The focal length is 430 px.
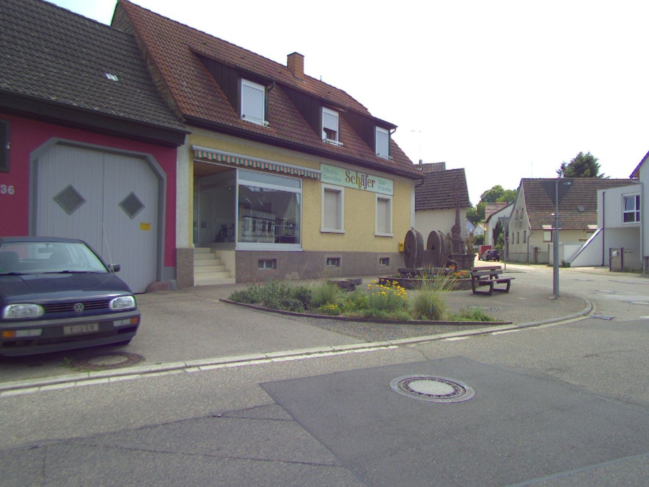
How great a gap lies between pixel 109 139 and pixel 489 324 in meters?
9.96

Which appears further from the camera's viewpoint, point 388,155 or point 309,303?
point 388,155

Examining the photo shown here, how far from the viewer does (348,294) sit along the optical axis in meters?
10.5

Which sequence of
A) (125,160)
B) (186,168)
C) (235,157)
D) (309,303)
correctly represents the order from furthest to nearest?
(235,157) > (186,168) > (125,160) > (309,303)

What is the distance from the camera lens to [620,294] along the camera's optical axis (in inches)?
518

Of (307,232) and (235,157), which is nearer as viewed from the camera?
(235,157)

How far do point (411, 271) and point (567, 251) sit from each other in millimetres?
30852

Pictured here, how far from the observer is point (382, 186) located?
19.8m

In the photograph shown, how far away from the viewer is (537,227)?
47.1 meters

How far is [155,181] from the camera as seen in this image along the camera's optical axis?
12217 mm

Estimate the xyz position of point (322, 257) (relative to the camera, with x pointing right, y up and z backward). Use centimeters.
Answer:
(-9, -53, -1670)

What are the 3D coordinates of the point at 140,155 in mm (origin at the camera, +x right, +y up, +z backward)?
(-5109, 2356, -11823)

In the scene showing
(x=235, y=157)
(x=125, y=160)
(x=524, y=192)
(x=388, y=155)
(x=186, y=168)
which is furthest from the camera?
(x=524, y=192)

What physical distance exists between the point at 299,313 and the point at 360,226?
10573mm

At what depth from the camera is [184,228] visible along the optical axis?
12.6m

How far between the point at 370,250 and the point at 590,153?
58.3 metres

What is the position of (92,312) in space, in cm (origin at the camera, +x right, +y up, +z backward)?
(-271, -77, -498)

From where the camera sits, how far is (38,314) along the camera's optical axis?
4.62 metres

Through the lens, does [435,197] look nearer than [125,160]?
No

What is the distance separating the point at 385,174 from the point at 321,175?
4.29 metres

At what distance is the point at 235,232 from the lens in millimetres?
13894

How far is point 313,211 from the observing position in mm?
16482

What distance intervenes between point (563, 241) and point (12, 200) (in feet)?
135
